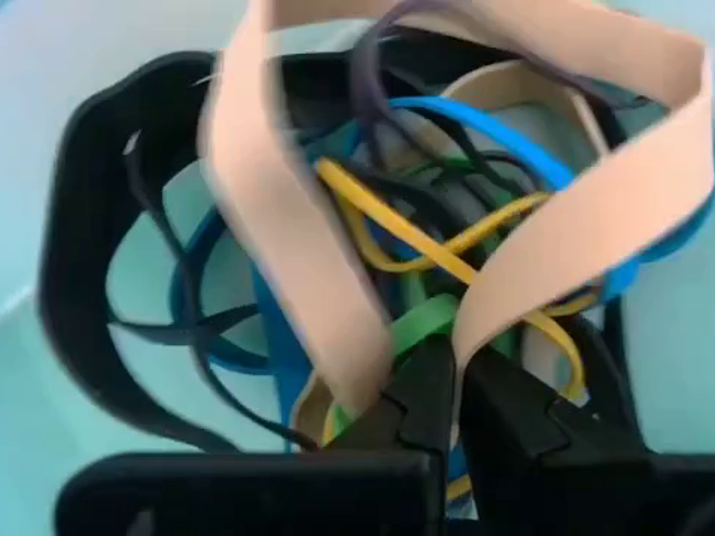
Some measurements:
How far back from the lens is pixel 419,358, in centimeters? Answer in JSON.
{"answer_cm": 9}
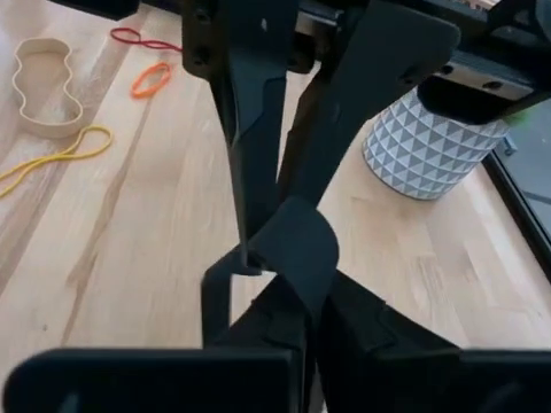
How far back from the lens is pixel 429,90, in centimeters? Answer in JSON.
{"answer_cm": 16}
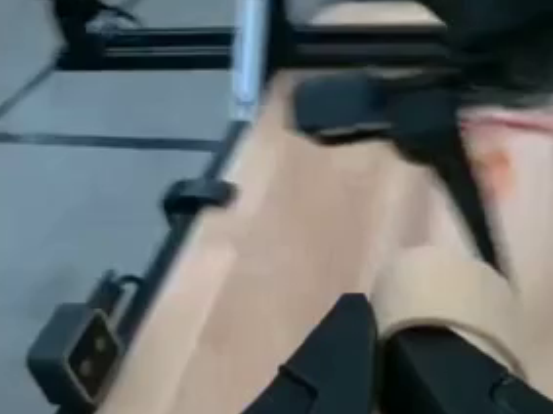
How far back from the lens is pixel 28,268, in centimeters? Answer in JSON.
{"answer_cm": 183}
